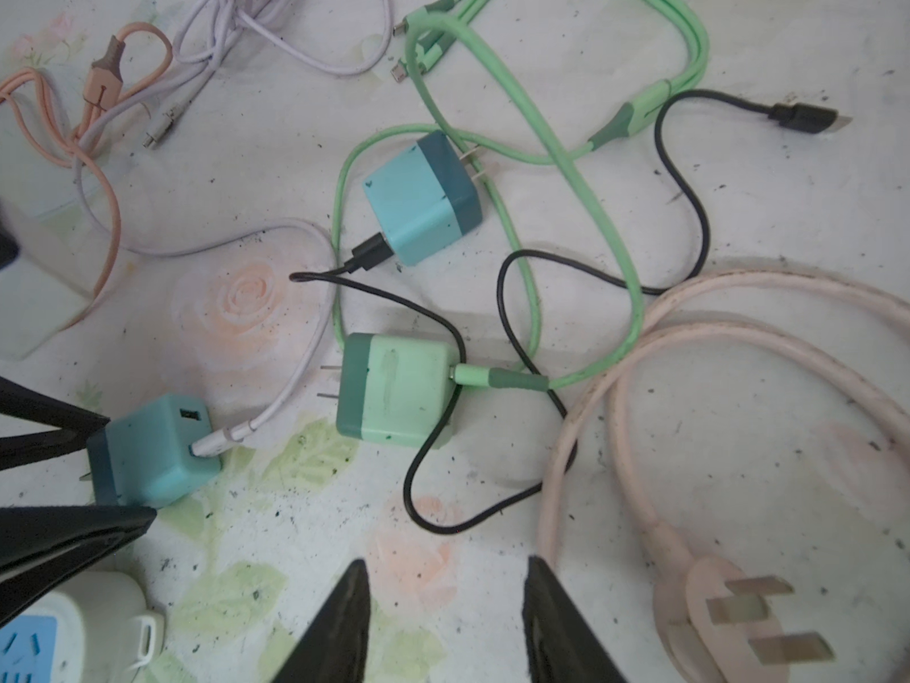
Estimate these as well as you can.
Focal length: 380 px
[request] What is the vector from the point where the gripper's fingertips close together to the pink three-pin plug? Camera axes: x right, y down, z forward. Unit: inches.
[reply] 3.5, 0.8, 0.7
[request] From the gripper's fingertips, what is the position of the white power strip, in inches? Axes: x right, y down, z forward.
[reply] -6.9, 2.4, 2.6
